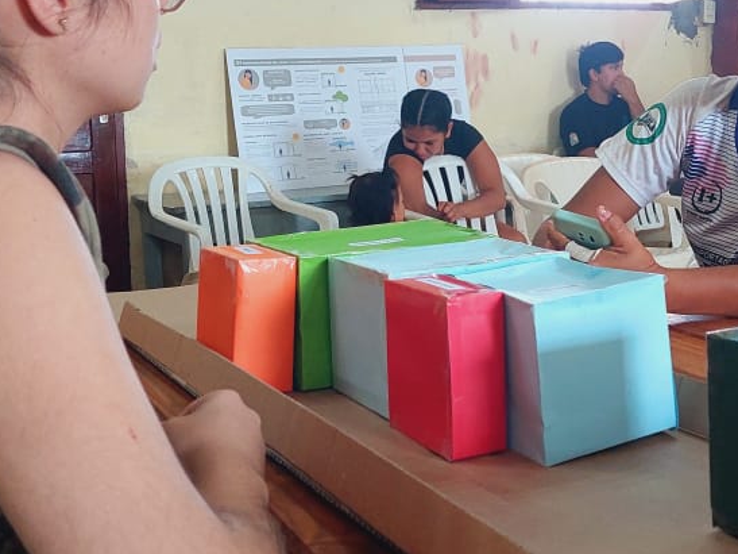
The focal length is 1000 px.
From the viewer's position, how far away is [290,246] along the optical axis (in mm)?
1096

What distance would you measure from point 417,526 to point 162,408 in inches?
19.8

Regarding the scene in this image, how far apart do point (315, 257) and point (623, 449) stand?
361 millimetres

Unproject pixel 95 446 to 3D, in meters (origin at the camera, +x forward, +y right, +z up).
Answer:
(0.52, -0.14, -0.08)

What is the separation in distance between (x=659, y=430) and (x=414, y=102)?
2.74 m

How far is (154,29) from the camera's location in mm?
765

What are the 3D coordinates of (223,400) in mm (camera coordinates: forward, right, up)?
(775, -109, -91)

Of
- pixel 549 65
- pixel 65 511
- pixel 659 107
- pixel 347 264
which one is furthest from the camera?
pixel 549 65

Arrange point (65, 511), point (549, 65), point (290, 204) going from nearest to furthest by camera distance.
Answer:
1. point (65, 511)
2. point (290, 204)
3. point (549, 65)

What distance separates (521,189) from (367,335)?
3.09 meters

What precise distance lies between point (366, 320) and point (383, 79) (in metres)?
3.27

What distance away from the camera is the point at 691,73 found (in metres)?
4.58

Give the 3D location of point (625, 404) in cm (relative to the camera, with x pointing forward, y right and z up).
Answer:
(83, 21, -10)

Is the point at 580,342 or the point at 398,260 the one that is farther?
the point at 398,260

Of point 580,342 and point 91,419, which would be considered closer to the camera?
point 91,419

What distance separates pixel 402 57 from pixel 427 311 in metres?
3.45

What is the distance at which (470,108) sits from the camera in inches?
168

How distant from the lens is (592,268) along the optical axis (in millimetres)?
883

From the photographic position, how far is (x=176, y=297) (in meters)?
1.51

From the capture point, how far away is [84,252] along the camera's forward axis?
57 cm

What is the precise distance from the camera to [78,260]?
1.81 feet

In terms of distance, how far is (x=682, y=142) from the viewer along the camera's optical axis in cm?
174
